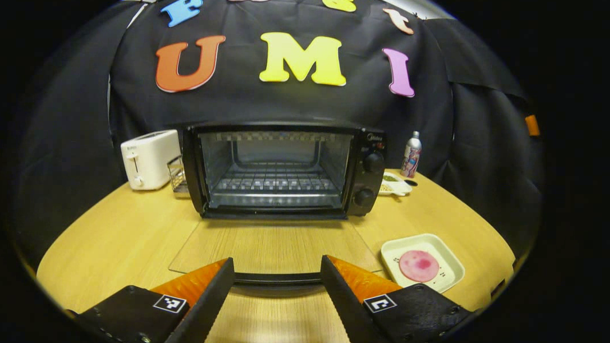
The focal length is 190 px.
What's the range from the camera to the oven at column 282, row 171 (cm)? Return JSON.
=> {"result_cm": 44.9}
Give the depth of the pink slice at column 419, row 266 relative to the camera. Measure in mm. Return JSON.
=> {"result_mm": 213}
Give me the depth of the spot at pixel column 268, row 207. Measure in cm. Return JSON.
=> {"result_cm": 30.8}
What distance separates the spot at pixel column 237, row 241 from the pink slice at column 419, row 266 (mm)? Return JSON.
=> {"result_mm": 303}
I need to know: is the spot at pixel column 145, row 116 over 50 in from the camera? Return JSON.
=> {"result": false}
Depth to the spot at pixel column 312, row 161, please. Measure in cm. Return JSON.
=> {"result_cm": 50.6}
